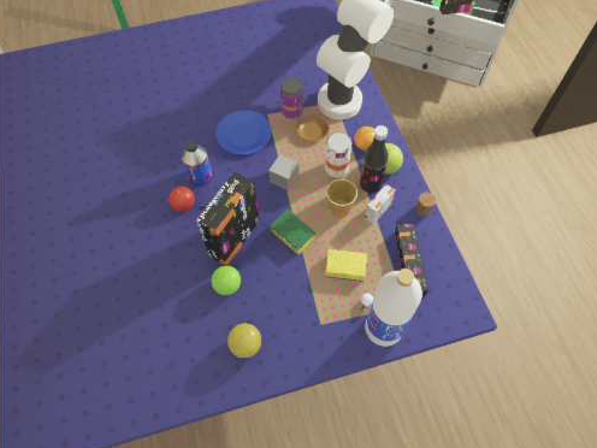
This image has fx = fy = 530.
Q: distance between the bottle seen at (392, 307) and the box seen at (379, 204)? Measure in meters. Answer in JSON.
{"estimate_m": 0.37}
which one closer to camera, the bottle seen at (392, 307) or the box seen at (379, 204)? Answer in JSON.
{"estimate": "bottle"}
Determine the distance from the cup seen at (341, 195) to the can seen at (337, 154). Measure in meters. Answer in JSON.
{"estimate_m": 0.11}
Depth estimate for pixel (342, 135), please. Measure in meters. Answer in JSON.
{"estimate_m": 1.37}
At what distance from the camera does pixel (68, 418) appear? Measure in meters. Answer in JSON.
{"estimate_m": 1.17}
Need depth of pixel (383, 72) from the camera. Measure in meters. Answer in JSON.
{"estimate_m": 2.50}
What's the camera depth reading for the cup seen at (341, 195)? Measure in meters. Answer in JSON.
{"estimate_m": 1.40}
